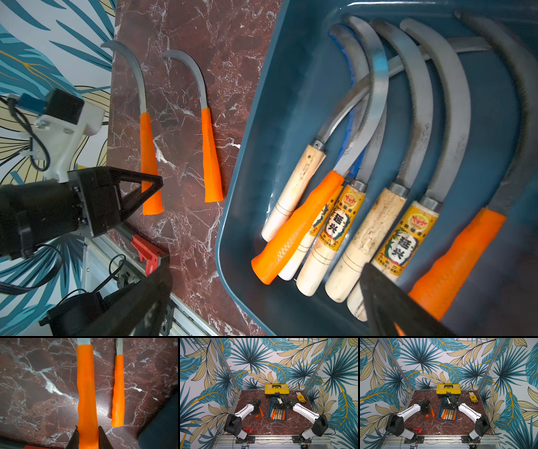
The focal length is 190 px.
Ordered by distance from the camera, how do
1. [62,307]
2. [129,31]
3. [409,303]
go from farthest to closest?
[129,31], [62,307], [409,303]

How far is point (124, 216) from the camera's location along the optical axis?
22.5cm

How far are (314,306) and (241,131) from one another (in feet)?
0.779

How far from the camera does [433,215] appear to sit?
0.168 m

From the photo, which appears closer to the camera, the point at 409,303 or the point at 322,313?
the point at 409,303

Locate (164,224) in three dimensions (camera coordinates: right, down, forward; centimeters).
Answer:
(-20.7, 11.4, 39.0)

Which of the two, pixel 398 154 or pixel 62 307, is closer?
pixel 398 154

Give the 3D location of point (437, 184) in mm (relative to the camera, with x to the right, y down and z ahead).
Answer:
(157, 15, 171)

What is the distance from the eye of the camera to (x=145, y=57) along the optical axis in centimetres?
40.1

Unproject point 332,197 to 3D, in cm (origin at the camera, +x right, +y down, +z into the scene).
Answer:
(7.5, 3.2, 20.8)

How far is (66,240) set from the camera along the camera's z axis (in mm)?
540

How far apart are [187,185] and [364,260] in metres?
0.297

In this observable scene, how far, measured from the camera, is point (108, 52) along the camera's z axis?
522mm

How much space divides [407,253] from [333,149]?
11.7 cm

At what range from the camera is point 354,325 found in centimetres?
21.2

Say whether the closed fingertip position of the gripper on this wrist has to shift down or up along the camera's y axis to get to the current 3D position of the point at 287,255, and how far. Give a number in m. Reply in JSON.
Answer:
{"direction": "down", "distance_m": 0.043}

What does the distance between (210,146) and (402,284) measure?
0.293 m

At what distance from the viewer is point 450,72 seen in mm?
166

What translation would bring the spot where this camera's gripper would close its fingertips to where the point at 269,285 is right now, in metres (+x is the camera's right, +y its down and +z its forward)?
(0.006, 0.090, 0.143)

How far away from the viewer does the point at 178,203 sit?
0.366 metres

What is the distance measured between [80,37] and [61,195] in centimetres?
50.4

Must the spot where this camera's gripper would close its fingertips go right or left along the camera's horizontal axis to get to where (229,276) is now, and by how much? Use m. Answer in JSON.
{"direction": "left", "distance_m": 0.042}

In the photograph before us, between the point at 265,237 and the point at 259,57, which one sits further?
the point at 259,57

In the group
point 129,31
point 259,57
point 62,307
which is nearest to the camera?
point 259,57

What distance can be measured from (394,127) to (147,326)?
0.239 metres

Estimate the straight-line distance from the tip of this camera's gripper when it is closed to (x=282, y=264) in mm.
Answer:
134

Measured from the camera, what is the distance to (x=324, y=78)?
0.226 metres
